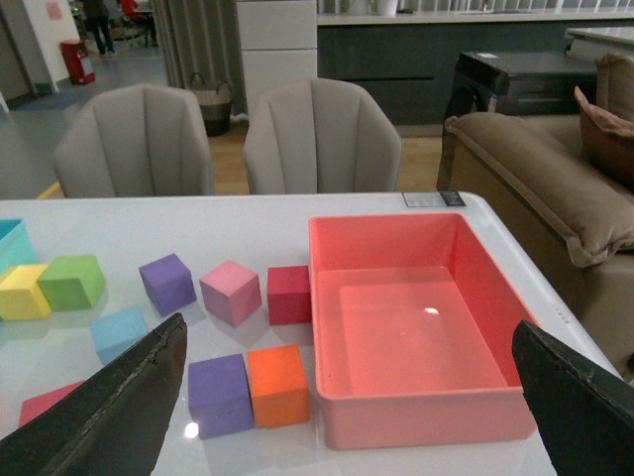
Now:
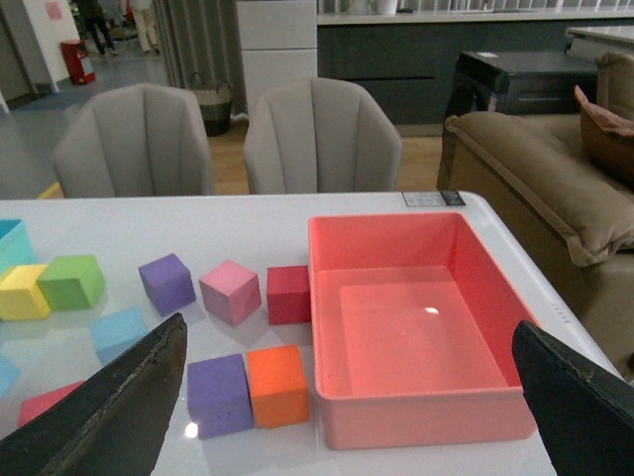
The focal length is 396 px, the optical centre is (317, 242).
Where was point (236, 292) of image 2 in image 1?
[236, 292]
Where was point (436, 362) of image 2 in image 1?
[436, 362]
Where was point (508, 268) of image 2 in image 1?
[508, 268]
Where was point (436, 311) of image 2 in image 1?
[436, 312]
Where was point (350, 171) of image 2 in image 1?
[350, 171]
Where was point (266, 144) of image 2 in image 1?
[267, 144]
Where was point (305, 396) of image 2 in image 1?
[306, 396]
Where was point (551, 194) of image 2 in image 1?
[551, 195]
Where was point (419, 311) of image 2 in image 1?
[419, 312]
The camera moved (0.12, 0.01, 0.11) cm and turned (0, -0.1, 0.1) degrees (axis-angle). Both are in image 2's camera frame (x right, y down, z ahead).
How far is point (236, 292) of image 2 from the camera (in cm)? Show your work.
Same point in image 1: (236, 292)
Lens distortion: small
Without the rotation = (236, 292) rotated by (0, 0.1, -0.1) degrees = (237, 292)
Shift in x = 237 - 236 = 1 px, too small to triangulate
Depth by eye ~ 55.4 cm
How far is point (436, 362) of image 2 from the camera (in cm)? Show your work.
Same point in image 1: (436, 362)
Lens distortion: small
Without the rotation = (436, 362) rotated by (0, 0.1, -0.1) degrees = (437, 362)
Shift in x = 437 - 436 = 1 px, too small to triangulate
Depth by eye ~ 51.2 cm
